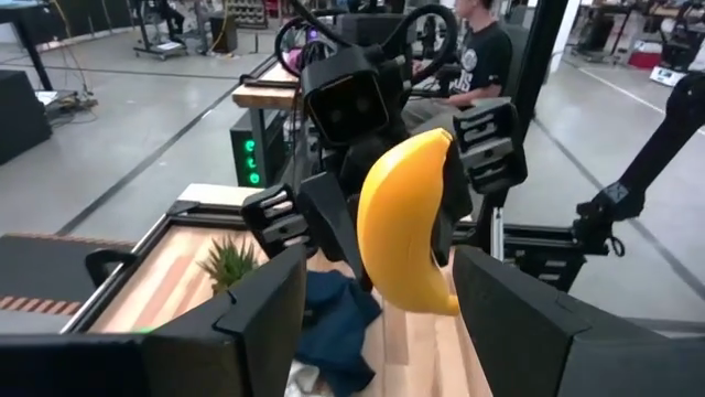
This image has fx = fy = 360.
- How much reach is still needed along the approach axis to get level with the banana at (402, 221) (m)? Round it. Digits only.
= 0.03
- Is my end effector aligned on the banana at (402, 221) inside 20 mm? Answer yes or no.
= yes
